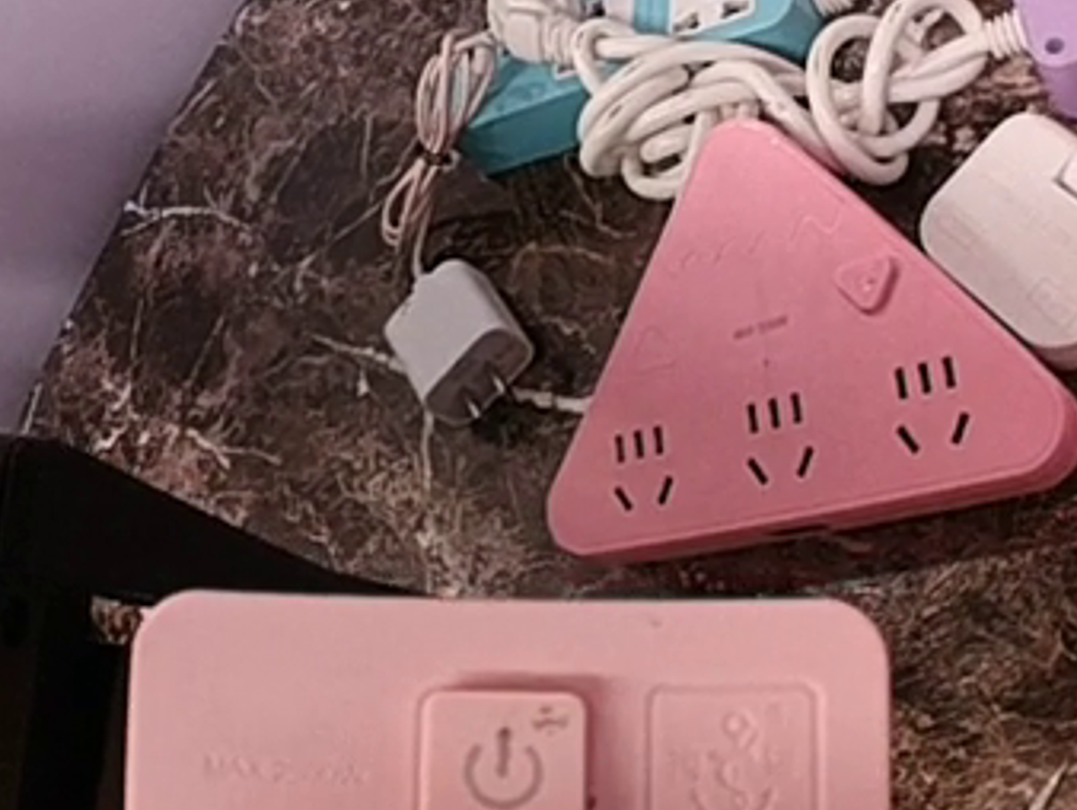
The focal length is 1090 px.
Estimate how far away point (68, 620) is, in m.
0.162
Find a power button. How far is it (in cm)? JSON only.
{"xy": [501, 751], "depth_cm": 7.5}
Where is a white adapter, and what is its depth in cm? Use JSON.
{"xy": [1065, 243], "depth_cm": 25.8}
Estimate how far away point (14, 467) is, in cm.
15.0
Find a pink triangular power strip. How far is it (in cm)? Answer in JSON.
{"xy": [804, 377], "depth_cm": 27.4}
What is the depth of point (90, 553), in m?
0.155
